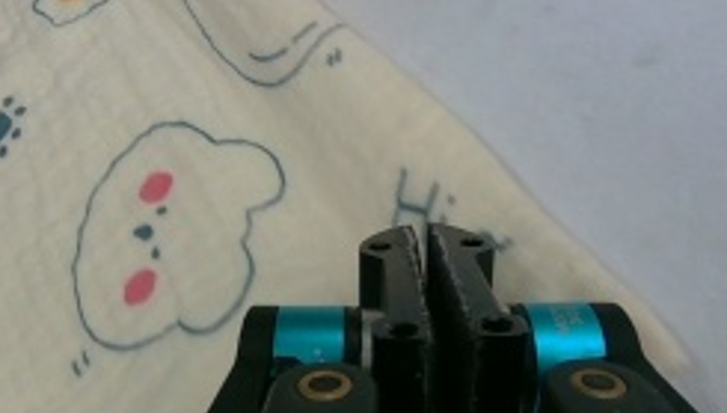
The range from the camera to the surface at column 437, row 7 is 14.5 centimeters.
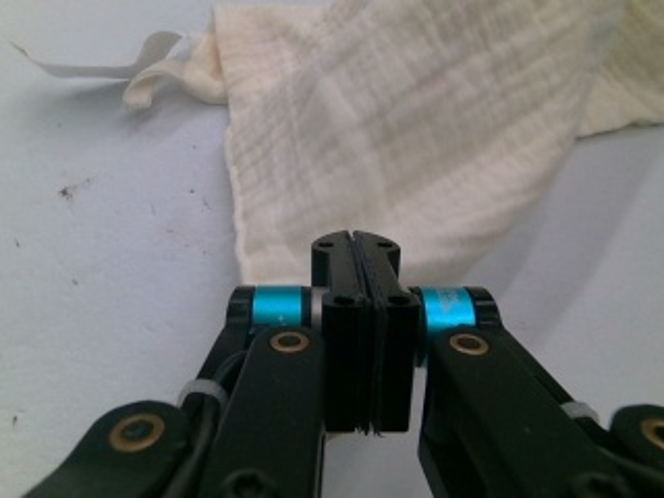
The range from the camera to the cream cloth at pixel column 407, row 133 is 15.5 centimeters.
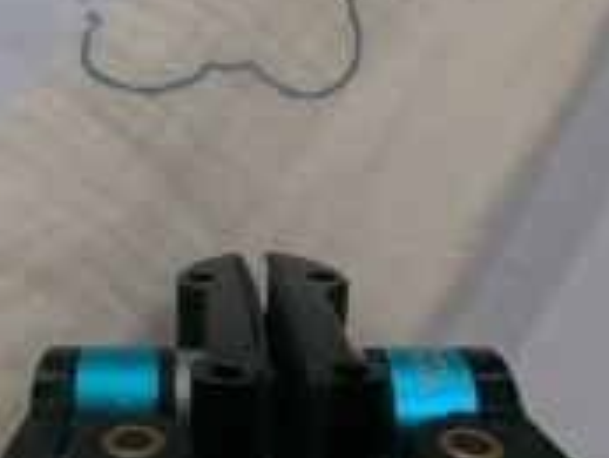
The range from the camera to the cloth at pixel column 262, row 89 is 13.0 centimeters.
